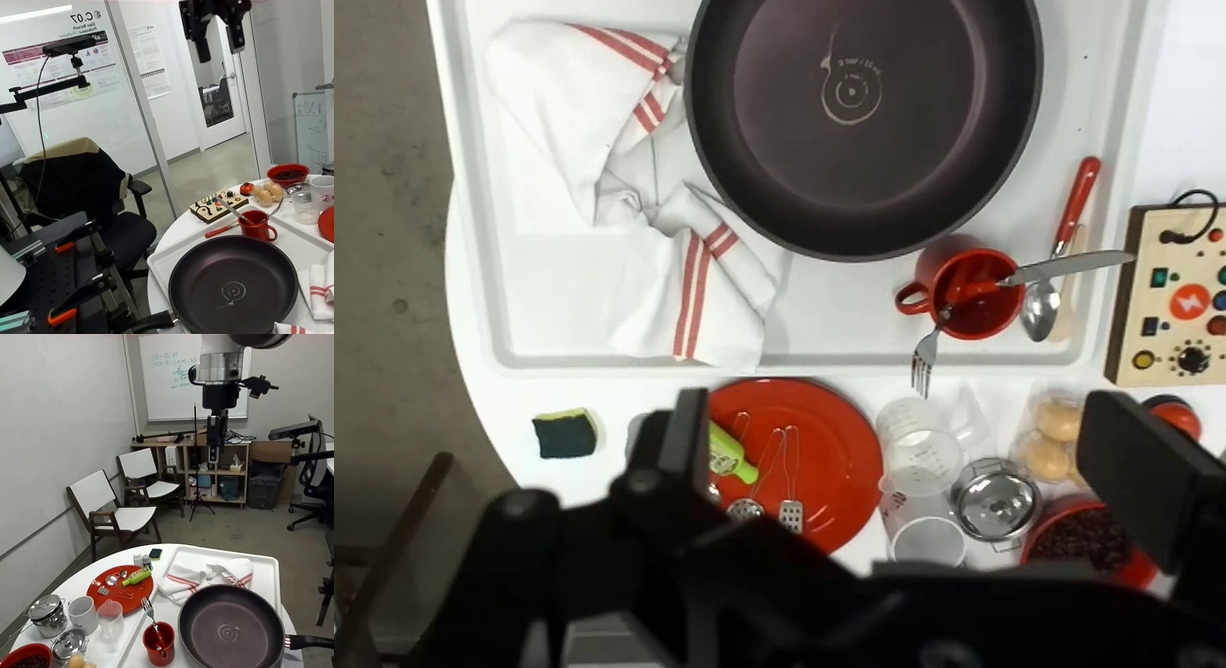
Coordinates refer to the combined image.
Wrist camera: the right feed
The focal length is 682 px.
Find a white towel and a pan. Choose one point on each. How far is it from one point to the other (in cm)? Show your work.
White towel: pixel (557, 120), depth ≈ 60.5 cm
Pan: pixel (859, 139), depth ≈ 64.6 cm
Difference in the image plane ≈ 27.3 cm
Depth difference = 64.6 − 60.5 = 4.1 cm
Distance = √(difference in the image plane² + depth difference²) = √(27.3² + 4.1²) = 27.6 cm
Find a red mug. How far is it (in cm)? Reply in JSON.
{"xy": [975, 296], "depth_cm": 65.4}
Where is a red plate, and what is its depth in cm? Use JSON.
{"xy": [838, 436], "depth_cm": 76.4}
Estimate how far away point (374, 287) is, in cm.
150.6
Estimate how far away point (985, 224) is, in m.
0.686
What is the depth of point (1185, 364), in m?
0.710
